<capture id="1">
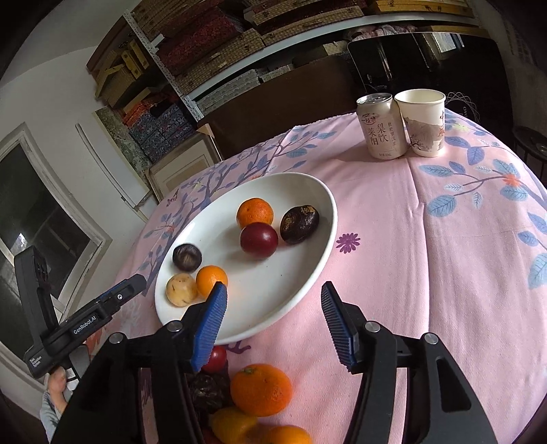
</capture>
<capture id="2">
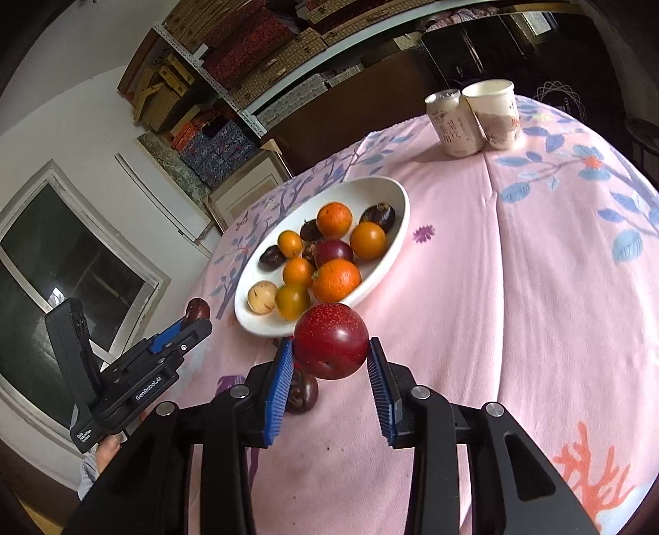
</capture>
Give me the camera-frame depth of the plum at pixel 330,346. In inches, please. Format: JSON {"value_in": 4.2}
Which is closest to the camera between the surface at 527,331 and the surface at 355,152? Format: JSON {"value": "surface at 527,331"}
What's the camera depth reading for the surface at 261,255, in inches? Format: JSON {"value_in": 14.9}
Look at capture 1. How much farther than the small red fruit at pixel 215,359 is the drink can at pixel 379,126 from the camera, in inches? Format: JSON {"value_in": 2.6}
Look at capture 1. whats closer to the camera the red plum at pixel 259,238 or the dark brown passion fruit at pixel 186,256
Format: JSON {"value": "red plum"}
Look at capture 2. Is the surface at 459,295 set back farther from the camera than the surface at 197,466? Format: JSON {"value": false}
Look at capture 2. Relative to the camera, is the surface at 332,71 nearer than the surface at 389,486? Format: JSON {"value": false}
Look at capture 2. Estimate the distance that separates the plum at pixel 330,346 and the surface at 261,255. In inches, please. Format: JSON {"value_in": 11.9}
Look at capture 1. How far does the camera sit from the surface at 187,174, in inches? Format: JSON {"value_in": 48.7}
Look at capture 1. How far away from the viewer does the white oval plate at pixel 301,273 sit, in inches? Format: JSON {"value_in": 7.7}
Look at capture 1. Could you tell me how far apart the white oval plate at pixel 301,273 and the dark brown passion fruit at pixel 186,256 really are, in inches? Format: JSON {"value_in": 6.1}
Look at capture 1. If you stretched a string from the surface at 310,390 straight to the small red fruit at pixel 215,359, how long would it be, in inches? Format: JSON {"value_in": 3.5}
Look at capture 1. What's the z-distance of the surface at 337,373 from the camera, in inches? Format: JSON {"value_in": 5.0}
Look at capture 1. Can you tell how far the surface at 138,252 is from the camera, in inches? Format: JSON {"value_in": 17.5}
